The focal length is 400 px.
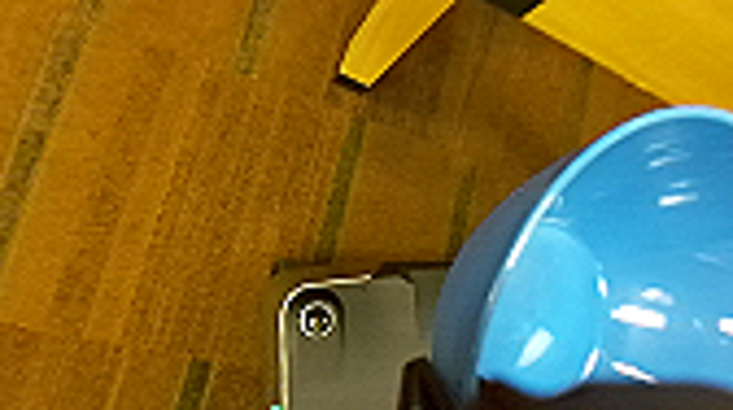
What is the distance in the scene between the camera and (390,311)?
649mm

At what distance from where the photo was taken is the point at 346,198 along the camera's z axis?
0.94 m

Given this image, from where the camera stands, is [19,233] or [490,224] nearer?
[490,224]

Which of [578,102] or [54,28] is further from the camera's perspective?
[578,102]

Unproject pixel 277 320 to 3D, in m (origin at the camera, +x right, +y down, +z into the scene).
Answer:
(-0.141, 0.182, 0.624)

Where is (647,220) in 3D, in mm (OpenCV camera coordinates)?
(118, 6, 166)

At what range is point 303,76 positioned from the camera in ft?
3.03

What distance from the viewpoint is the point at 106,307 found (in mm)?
796

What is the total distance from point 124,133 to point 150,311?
37.5 cm

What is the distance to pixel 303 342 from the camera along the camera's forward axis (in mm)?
603

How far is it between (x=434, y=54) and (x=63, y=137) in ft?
2.80

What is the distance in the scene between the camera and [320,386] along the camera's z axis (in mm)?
600

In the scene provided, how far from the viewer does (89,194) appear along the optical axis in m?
0.80

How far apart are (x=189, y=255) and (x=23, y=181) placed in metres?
0.34

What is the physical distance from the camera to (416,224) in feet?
3.22

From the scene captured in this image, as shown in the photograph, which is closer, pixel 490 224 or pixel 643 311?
pixel 490 224

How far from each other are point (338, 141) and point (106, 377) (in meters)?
0.69
